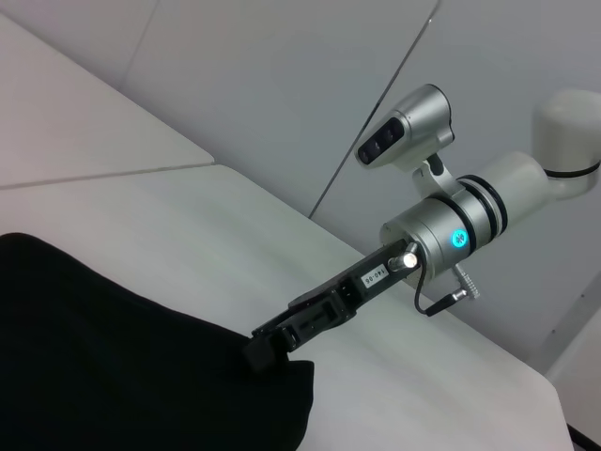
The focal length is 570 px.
Does pixel (x=101, y=380) appear closer to the camera than pixel (x=57, y=118) in this picture?
(A) No (B) Yes
B
Is pixel (x=245, y=52) more in the foreground than pixel (x=276, y=296)?
(A) No (B) Yes
A
Checking: how far is pixel (x=539, y=272) from my camera right now?
(A) 59.2 inches (B) 112.6 inches (C) 31.2 inches
C
Which is farther from the spot the photo was taken from, pixel (x=263, y=402) or pixel (x=91, y=412)?
(A) pixel (x=263, y=402) (B) pixel (x=91, y=412)
A
Quick check: how far is pixel (x=539, y=272) from pixel (x=101, y=380)?
(A) 25.2 inches (B) 13.8 inches
A
